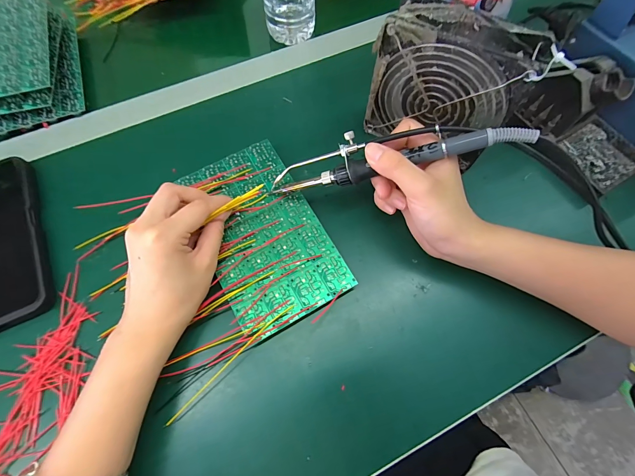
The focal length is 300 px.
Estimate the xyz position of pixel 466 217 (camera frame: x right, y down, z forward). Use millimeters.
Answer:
(117, -16, 238)

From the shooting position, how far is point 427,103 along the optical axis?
268 millimetres

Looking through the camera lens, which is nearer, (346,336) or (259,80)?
(346,336)

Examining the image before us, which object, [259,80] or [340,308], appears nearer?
[340,308]

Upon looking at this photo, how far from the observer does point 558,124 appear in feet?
0.995

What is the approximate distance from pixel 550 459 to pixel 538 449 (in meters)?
0.037

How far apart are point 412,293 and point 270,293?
0.125m

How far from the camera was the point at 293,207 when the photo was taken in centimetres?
28.7

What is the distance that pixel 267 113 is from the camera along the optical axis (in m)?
0.350

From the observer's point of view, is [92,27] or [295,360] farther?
[92,27]

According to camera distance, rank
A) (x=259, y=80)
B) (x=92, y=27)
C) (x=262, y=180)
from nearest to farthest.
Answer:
(x=262, y=180)
(x=259, y=80)
(x=92, y=27)

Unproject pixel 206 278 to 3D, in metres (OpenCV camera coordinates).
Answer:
(-0.089, 0.032, 0.245)

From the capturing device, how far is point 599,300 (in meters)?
0.234

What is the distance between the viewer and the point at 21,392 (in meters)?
0.238

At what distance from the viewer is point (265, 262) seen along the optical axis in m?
0.268

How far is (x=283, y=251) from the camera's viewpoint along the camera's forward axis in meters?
0.271

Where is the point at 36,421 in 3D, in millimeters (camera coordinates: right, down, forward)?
(-217, 142, 234)

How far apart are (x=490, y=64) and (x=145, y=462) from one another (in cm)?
38.1

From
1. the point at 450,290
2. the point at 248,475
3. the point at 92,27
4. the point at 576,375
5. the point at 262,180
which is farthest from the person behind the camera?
the point at 576,375

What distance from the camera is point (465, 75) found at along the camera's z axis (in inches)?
9.13

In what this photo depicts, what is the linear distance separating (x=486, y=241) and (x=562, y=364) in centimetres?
98.0

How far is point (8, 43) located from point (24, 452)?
1.369 ft
